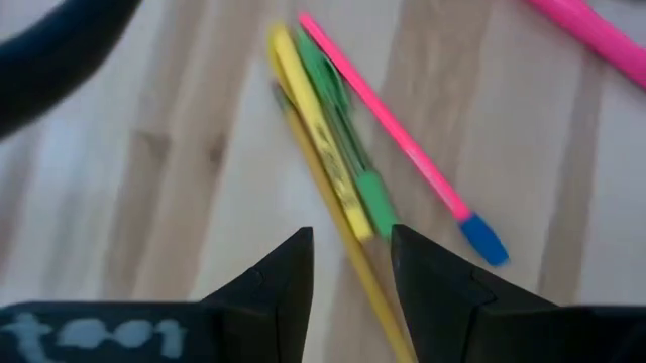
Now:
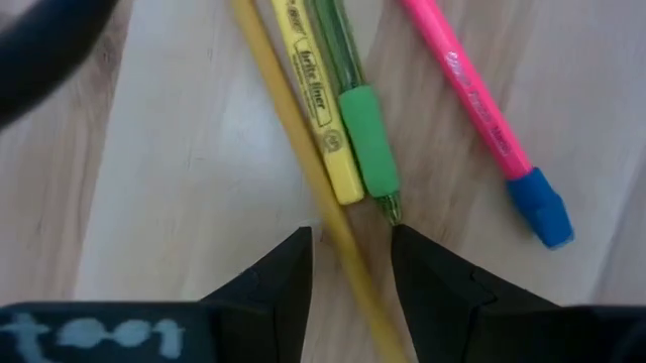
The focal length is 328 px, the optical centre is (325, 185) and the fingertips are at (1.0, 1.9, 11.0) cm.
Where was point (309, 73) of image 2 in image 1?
[332, 163]
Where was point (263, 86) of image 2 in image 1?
[308, 170]
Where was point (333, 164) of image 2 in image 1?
[351, 215]
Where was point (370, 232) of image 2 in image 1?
[381, 262]
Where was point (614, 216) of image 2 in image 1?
[541, 242]
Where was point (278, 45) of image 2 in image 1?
[318, 148]
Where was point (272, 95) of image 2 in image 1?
[313, 175]
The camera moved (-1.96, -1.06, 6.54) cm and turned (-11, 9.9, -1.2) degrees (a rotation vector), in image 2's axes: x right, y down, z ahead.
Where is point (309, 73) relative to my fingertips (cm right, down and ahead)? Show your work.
Same point in image 1: (332, 163)
Lens distortion: small
Corrected for the turn = (332, 163) rotated by (11, -9.9, 1.2) degrees = (275, 97)
Shift in x = 275 - 309 = -34 px
Pixels from centre = 275 - 325 = -50 px
Depth = (focal length * move right - pixels from centre * move ahead) / shift = (328 * (-1.96) - (-50) * 6.54) / (-34) = (-642.88 - (-327)) / (-34) = -315.88 / (-34) = 9.3 cm
Right of the camera = (x - centre x) * depth / focal length = (309 - 325) * 9.3 / 328 = -0.5 cm
Down from the camera = (y - centre y) * depth / focal length = (73 - 185) * 9.3 / 328 = -3.2 cm
Offset = (right, down, depth) - fingertips = (-0.5, -3.2, 9.3) - (1.0, 1.9, 11.0) = (-1.5, -5.1, -1.7) cm
Is that point where the fingertips would close? no
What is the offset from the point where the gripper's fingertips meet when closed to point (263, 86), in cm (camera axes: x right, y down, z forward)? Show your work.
Same point in image 1: (308, 170)
Lens distortion: small, but the parallax is too slight for a reliable depth
Depth by eye ~ 11.2 cm
Right of the camera = (x - centre x) * depth / focal length = (263 - 325) * 11.2 / 328 = -2.1 cm
Down from the camera = (y - centre y) * depth / focal length = (86 - 185) * 11.2 / 328 = -3.4 cm
Offset = (right, down, depth) - fingertips = (-2.1, -3.4, 11.2) - (1.0, 1.9, 11.0) = (-3.1, -5.3, 0.2) cm
Is that point where the fingertips would close? no
